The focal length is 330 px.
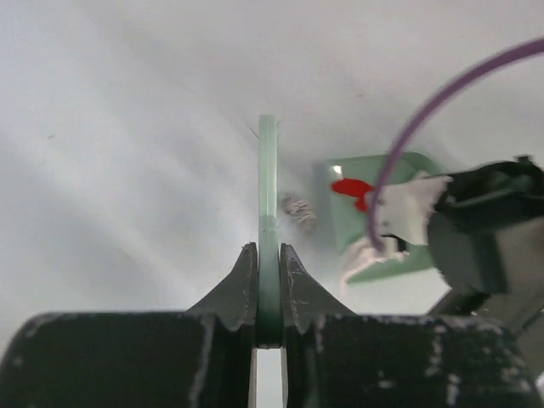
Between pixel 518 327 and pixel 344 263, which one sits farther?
pixel 518 327

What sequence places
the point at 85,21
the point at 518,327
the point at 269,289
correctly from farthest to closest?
1. the point at 518,327
2. the point at 85,21
3. the point at 269,289

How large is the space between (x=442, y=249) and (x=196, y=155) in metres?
0.283

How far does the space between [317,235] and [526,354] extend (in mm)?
307

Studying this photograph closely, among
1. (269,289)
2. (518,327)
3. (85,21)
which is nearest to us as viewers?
(269,289)

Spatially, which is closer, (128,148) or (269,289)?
(269,289)

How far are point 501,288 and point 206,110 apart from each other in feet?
1.091

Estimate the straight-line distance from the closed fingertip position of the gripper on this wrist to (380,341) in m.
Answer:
0.117

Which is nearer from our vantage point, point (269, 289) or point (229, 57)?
point (269, 289)

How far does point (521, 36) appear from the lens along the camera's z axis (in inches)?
15.79

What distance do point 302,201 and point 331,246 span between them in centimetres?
6.4

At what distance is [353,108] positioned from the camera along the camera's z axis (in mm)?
397

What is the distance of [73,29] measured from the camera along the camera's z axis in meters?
0.381

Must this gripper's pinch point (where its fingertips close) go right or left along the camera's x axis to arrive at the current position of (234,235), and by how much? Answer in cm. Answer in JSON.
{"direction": "left", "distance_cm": 4.7}

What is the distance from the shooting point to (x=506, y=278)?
0.596 ft

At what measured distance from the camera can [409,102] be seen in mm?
399

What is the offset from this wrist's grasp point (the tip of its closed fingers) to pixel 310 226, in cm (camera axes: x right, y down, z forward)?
(4.5, 0.6, 25.2)

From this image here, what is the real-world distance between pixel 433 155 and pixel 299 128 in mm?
167

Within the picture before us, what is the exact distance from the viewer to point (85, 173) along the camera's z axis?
1.274 ft

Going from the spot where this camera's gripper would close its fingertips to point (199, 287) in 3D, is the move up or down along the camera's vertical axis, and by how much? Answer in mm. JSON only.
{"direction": "down", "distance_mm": 80}

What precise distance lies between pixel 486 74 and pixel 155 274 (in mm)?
468

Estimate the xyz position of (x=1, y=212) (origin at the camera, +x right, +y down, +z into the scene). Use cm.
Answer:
(-32.2, 0.6, 38.7)

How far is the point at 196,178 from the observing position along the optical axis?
1.290ft

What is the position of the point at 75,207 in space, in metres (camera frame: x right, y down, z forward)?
(-0.236, 0.001, 0.390)

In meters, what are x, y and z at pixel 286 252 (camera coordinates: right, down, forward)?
(0.004, 0.018, 0.129)

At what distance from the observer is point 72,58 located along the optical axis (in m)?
0.382

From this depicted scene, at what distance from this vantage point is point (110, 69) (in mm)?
384
